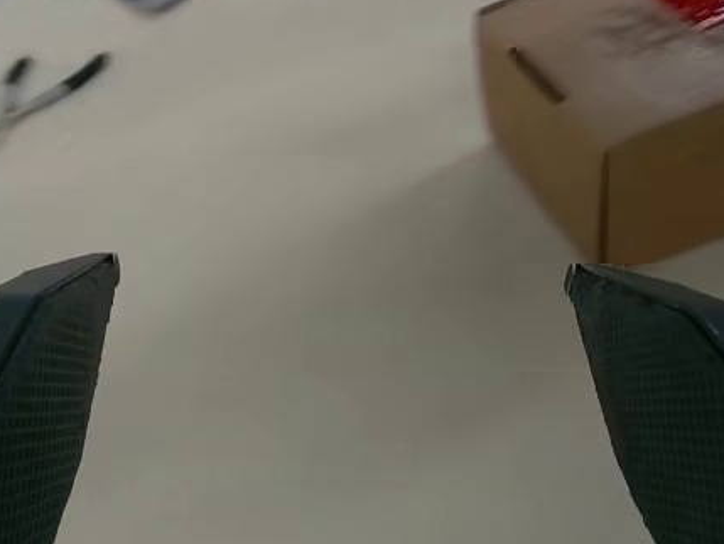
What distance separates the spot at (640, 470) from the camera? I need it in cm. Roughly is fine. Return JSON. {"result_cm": 9}
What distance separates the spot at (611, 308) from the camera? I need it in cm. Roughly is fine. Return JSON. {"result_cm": 9}
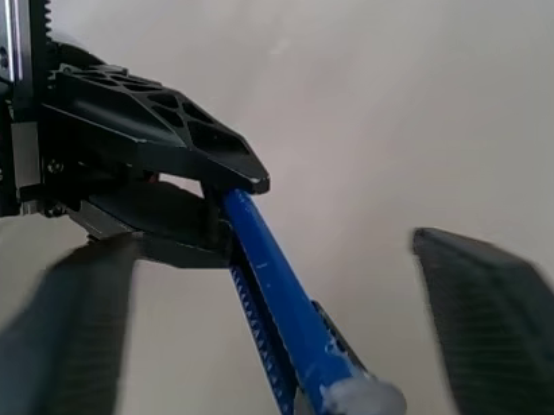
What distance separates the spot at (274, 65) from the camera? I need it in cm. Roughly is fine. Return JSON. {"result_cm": 27}
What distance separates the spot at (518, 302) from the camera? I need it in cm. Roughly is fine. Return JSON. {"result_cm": 7}
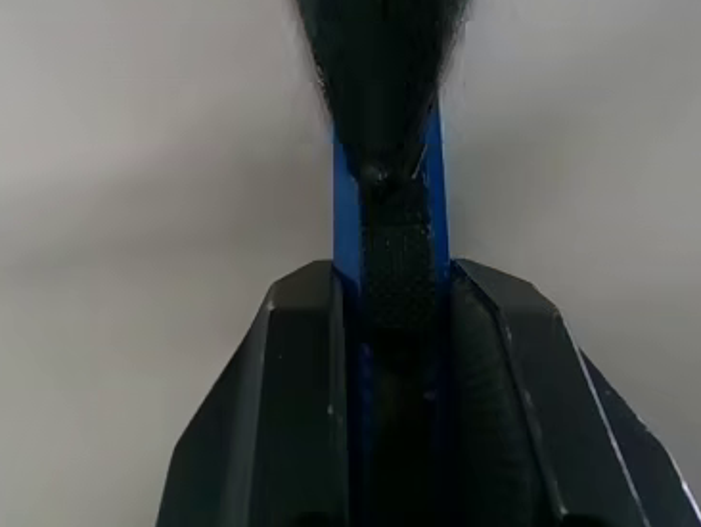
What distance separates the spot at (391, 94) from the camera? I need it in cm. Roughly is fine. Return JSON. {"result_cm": 9}
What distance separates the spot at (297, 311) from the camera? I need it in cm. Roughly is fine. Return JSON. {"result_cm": 8}
